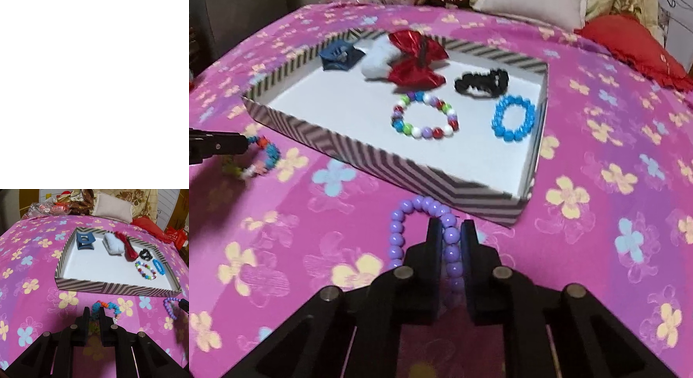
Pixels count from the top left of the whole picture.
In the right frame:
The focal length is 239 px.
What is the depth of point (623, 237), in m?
0.150
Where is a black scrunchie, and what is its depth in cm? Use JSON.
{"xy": [481, 83], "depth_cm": 25.0}
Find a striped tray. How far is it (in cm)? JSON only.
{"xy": [419, 170], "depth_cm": 14.8}
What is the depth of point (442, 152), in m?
0.204
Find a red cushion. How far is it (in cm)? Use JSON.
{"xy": [638, 49], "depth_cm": 44.3}
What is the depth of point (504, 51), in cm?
28.6
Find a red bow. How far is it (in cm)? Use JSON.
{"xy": [416, 64], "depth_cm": 26.0}
